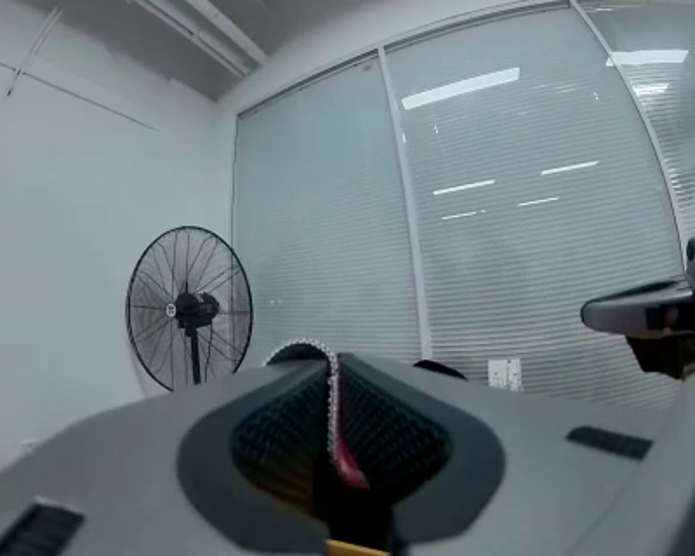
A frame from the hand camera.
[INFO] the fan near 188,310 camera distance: 41.7 inches
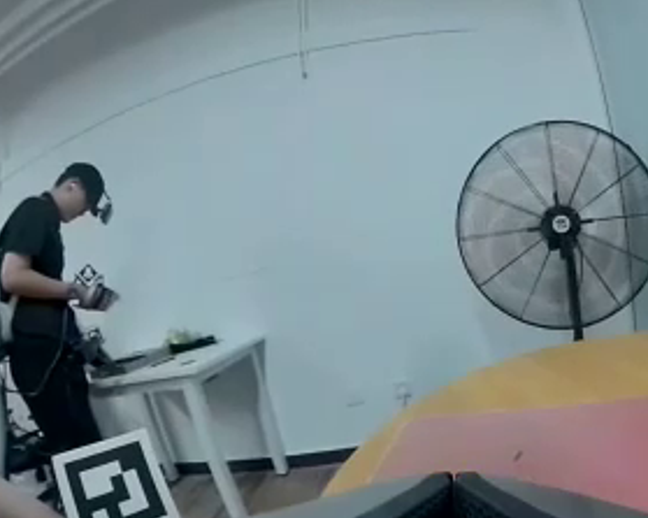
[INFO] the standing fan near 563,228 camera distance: 40.3 inches
